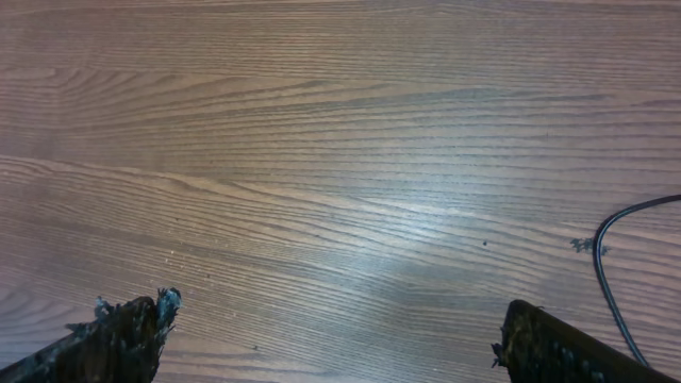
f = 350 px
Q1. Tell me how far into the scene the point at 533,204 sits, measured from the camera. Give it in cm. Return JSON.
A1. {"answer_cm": 30.2}

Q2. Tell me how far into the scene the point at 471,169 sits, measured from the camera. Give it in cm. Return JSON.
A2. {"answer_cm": 31.8}

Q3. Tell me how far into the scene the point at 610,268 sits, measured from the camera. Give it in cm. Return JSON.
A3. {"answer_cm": 28.1}

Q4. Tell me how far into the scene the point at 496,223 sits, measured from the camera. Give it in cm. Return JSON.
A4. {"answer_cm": 30.6}

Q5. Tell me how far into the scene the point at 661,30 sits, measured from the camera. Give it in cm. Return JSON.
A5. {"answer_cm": 30.3}

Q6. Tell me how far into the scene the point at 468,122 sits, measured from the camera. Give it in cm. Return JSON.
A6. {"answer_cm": 32.6}

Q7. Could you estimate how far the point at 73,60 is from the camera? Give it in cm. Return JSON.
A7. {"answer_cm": 45.0}

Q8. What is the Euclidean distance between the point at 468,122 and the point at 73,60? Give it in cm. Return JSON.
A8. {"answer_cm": 50.0}

